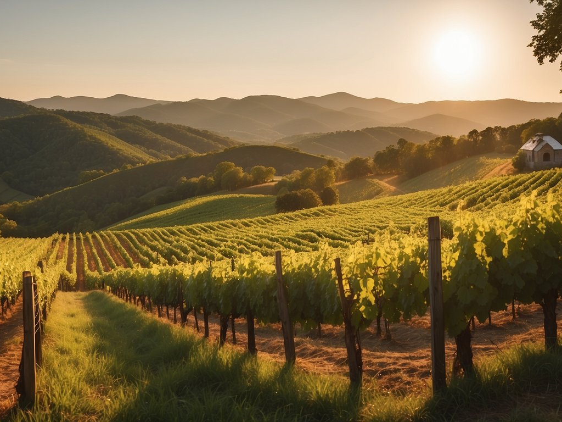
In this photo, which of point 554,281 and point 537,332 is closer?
point 554,281

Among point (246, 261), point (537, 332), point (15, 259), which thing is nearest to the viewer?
point (537, 332)

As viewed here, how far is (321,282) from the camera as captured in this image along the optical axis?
9.11 metres

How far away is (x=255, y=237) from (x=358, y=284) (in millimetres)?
33161

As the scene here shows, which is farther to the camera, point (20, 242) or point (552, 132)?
point (552, 132)

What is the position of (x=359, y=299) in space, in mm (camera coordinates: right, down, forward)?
(1176, 1318, 6947)

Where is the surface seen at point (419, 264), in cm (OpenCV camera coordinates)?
(220, 84, 738)

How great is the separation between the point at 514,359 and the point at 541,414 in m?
1.20

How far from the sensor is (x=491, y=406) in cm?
494

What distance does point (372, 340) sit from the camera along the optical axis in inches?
431

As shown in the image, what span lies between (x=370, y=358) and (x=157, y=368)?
372 cm

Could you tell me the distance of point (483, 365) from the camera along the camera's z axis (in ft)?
19.0

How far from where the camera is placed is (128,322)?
13.7 metres

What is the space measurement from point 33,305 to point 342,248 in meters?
26.4

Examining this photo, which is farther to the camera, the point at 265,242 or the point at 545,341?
the point at 265,242

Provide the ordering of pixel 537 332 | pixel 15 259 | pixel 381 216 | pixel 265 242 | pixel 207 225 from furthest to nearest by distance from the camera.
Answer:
pixel 207 225 > pixel 381 216 > pixel 265 242 > pixel 15 259 > pixel 537 332

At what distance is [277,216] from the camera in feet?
176

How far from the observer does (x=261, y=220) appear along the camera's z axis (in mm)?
52692

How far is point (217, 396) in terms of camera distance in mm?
5127

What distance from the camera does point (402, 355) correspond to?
8.47 m

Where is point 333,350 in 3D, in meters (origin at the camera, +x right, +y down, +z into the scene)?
(1.07, 2.84, 9.48)

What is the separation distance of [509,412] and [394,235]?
7520 mm

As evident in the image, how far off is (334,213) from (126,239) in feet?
85.0
